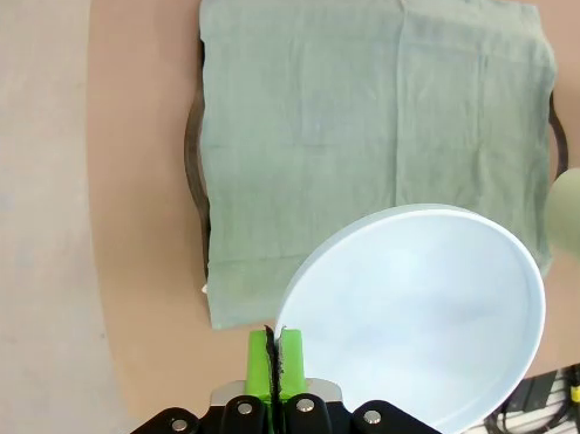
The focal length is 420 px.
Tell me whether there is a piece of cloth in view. Yes, there is.
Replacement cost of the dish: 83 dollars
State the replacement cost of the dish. The replacement cost of the dish is 83 dollars.
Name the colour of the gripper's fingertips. The gripper's fingertips are bright green.
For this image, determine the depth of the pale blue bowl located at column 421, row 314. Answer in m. 0.184 metres.
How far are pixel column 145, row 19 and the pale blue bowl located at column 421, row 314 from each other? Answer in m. 0.384 metres.
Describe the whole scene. A robot gripper with green fingertips is at the edge of a large, pale, round dish or bowl. A light green cloth is spread out beyond it, over something with dark curved edges, on a tan surface. A pale green object is partly visible at the right edge, and some cables show in the lower right corner.
